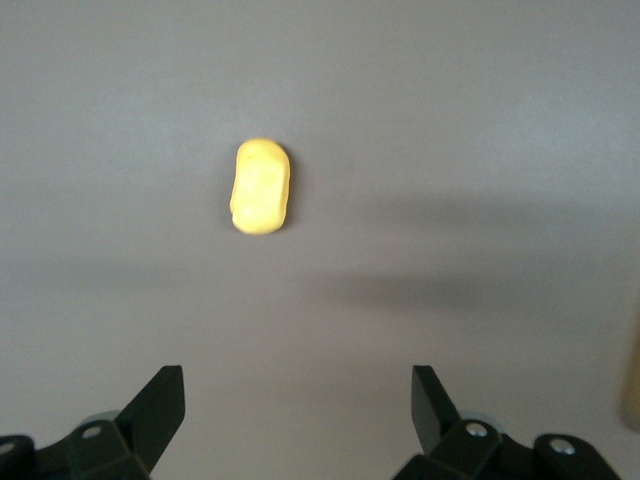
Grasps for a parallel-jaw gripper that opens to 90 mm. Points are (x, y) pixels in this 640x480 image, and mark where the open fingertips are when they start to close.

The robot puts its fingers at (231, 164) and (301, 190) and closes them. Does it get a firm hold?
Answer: Yes

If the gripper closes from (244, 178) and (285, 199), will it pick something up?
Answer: No

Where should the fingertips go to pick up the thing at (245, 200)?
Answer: [[229, 180], [301, 194]]

